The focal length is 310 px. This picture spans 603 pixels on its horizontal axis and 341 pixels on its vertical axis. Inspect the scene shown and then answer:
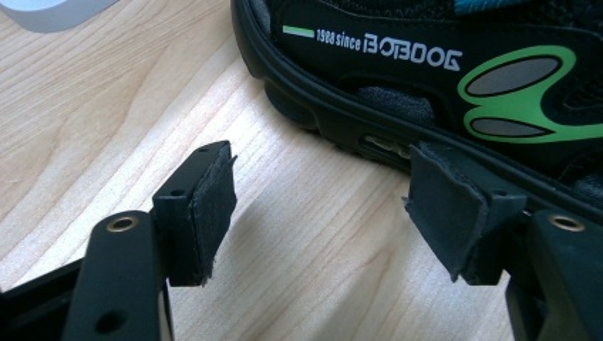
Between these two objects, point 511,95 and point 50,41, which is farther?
point 50,41

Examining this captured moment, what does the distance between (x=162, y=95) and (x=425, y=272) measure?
125mm

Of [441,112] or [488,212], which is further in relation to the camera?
[441,112]

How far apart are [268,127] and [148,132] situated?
4.9 centimetres

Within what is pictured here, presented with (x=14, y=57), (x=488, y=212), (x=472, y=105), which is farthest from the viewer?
(x=14, y=57)

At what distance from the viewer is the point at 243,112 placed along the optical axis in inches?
5.11

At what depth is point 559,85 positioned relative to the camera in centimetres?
7.6

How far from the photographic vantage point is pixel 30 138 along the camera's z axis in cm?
12.4

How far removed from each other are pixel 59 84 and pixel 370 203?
0.474 ft

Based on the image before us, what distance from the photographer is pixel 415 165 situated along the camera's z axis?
88 mm

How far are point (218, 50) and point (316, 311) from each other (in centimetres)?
12.1

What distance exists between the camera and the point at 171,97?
0.133 metres

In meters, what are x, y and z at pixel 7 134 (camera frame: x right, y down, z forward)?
(-0.120, -0.015, 0.125)

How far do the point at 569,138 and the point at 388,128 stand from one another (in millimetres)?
47

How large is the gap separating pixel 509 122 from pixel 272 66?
0.076 m

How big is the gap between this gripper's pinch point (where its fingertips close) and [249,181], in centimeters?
2.7

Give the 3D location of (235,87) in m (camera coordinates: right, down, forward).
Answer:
(-0.029, -0.037, 0.136)

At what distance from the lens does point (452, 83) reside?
0.283 ft

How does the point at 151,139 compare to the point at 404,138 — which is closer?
the point at 404,138

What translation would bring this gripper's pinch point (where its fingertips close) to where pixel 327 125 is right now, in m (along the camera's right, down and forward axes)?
(0.004, -0.011, 0.001)

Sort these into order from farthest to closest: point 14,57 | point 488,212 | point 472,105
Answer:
1. point 14,57
2. point 472,105
3. point 488,212

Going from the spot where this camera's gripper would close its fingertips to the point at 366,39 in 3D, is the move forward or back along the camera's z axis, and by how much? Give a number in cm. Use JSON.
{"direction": "back", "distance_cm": 1.7}

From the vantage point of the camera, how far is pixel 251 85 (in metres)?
0.136

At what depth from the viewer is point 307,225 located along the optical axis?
109 millimetres

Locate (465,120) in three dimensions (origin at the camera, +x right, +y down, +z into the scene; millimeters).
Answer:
(45, -14, 85)

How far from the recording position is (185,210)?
6.7cm

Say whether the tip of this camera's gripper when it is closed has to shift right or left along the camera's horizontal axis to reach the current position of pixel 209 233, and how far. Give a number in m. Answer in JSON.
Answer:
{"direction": "left", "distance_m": 0.027}
